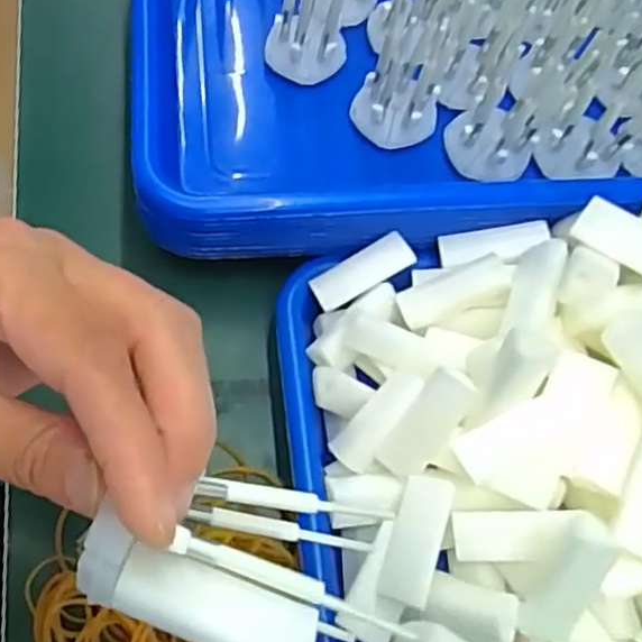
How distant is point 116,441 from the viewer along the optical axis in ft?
0.49

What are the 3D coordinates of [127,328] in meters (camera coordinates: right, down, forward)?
(-0.047, 0.002, 0.167)

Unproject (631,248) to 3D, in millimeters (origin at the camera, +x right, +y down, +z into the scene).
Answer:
(117, -29, 308)

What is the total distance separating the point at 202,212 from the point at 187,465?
0.16 metres

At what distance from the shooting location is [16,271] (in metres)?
0.16

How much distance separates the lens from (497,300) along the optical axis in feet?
1.08

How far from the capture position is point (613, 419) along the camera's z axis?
306 millimetres

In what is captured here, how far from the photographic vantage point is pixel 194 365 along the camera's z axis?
16.7 centimetres

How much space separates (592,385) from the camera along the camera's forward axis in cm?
30.2

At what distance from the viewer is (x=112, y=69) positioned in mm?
858

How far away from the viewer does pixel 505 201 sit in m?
0.32

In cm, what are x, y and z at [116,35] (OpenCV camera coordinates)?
(-25.9, -35.7, 85.3)

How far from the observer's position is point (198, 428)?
0.537 ft
